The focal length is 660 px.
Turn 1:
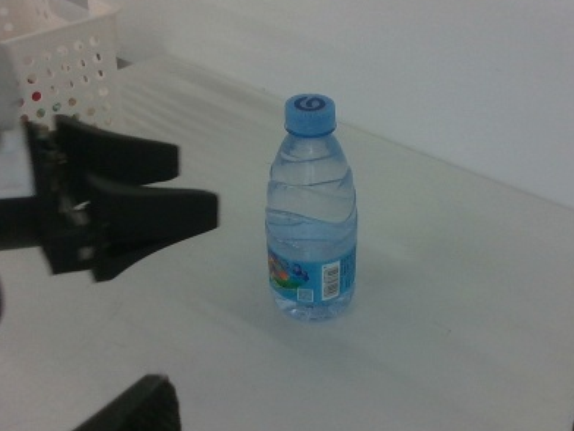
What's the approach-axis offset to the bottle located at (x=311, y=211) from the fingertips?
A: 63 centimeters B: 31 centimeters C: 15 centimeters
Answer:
B
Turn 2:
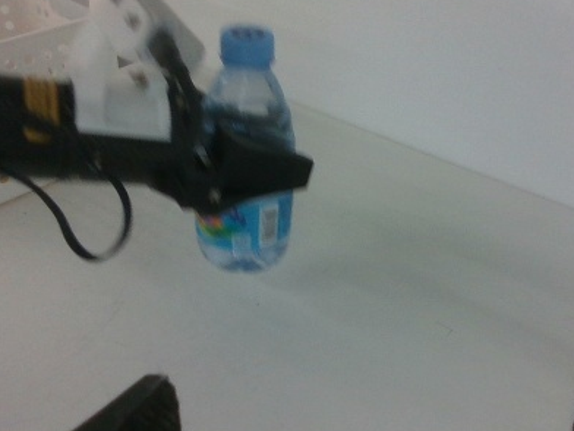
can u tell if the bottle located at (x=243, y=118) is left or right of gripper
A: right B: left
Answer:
B
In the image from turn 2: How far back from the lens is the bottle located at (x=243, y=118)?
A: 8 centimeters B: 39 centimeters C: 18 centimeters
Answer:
B
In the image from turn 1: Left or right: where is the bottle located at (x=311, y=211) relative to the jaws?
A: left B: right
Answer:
A
